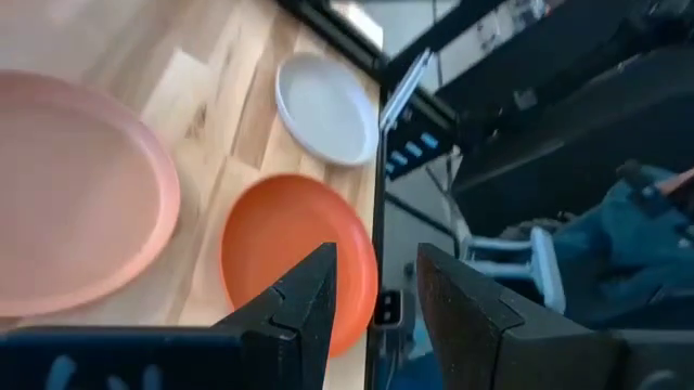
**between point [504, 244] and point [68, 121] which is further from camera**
point [504, 244]

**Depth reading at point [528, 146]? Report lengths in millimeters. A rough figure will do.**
roughly 1530 millimetres

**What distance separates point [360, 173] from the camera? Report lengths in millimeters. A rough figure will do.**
roughly 530 millimetres

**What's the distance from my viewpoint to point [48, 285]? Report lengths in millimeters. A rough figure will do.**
roughly 248 millimetres

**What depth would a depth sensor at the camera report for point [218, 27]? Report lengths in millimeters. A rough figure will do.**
roughly 450 millimetres

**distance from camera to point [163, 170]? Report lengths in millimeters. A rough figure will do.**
roughly 329 millimetres

